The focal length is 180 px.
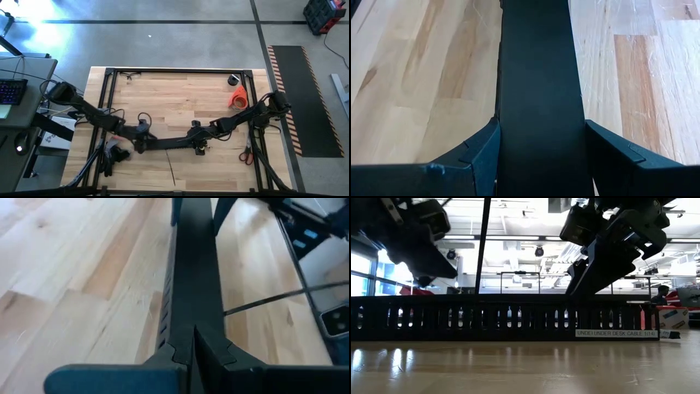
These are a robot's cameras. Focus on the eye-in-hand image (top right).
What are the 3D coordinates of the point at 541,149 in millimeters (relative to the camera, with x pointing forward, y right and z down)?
(90, 8, 26)

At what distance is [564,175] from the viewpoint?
3.34 inches

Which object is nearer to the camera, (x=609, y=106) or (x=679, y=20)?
(x=609, y=106)

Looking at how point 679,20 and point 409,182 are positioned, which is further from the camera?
point 679,20

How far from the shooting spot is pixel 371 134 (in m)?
0.168

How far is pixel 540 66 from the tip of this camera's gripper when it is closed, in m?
0.038

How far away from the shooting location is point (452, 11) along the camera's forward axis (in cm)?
21.3

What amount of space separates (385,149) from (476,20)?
0.531 feet

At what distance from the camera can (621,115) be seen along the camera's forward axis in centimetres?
15.6

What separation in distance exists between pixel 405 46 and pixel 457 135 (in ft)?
0.414

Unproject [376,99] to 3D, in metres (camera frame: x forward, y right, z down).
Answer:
(0.180, -0.154, 0.001)

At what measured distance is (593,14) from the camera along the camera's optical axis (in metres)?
0.195

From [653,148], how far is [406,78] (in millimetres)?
244

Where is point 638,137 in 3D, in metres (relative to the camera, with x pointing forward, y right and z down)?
(0.148, 0.095, 0.034)

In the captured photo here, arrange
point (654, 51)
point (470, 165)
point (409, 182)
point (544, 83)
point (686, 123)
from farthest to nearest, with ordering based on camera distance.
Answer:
1. point (654, 51)
2. point (686, 123)
3. point (544, 83)
4. point (470, 165)
5. point (409, 182)

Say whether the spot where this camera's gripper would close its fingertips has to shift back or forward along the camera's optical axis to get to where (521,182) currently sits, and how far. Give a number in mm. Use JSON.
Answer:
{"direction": "back", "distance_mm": 25}

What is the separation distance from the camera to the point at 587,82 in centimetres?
16.8

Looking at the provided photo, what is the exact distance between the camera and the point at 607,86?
16.5cm

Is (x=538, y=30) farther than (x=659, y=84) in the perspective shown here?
No

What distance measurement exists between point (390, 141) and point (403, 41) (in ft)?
0.376

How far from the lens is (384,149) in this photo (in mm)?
162

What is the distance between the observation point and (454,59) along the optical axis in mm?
189

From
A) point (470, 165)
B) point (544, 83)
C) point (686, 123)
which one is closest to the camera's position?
point (470, 165)

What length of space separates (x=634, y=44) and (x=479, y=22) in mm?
169

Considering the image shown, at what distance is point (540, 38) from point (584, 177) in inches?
3.46

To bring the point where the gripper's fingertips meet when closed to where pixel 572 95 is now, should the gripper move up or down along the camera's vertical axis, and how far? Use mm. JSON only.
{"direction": "up", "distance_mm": 20}

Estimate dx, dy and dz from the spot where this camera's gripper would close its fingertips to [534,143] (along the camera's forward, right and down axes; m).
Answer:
(-0.018, -0.006, 0.005)
